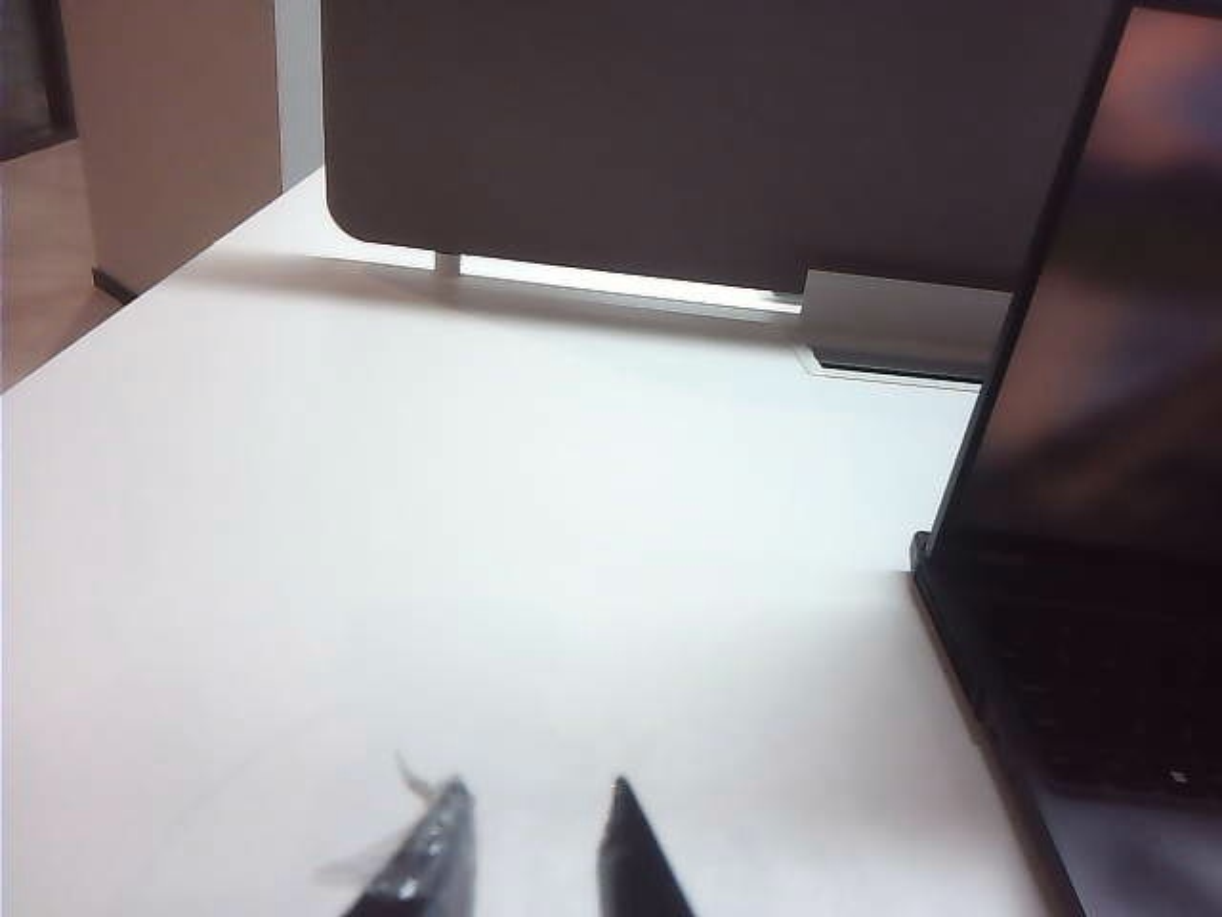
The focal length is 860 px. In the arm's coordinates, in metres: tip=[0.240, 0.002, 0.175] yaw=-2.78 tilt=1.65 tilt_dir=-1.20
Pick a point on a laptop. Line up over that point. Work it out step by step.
Laptop: at (1066, 568)
Spot straight below the gripper: below the image
Offset right in the image ≈ 0.234 m
Offset up in the image ≈ 0.287 m
Image right, in the arm's axes = (cos(yaw), sin(yaw)) = (cos(-2.78), sin(-2.78)) = (-0.935, -0.354)
Image up, in the arm's axes = (-sin(yaw), cos(yaw)) = (0.354, -0.935)
Move = offset right · image right + offset up · image up = 0.234 · (-0.935, -0.354) + 0.287 · (0.354, -0.935) = (-0.117, -0.351) m
Goal = tip + move = (0.240, 0.002) + (-0.117, -0.351) = (0.123, -0.349) m
Length of the move = √((-0.117)² + (-0.351)²) = 0.370 m
Already lined up (within 0.02 m)? 0.370 ≥ 0.02, so no
